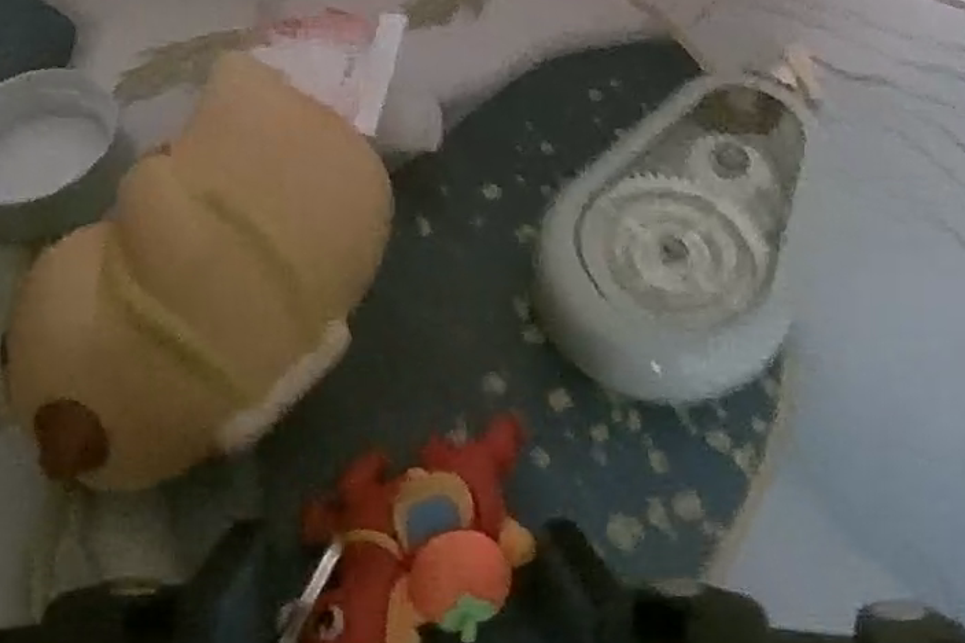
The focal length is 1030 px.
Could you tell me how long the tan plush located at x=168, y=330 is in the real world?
0.074m
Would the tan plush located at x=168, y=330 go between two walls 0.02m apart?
no
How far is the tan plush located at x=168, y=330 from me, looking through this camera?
0.145m
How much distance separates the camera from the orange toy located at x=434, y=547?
0.137m
